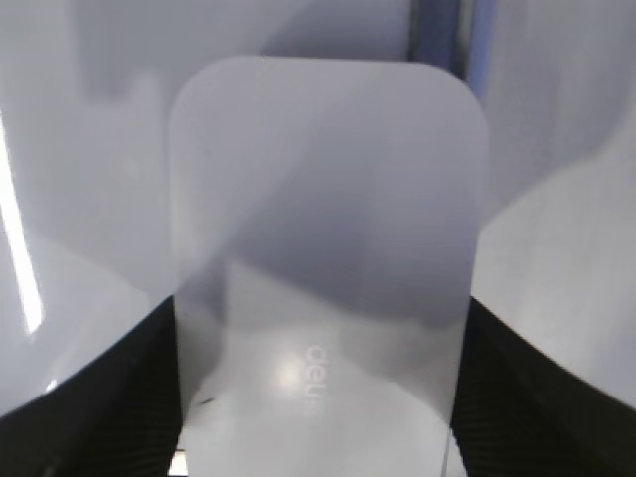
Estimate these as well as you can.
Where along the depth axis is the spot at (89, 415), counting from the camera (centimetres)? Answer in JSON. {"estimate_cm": 7.0}
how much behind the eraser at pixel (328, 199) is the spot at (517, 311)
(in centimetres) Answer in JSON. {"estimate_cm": 5.7}
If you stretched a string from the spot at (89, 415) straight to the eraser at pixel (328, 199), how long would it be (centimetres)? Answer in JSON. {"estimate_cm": 5.3}
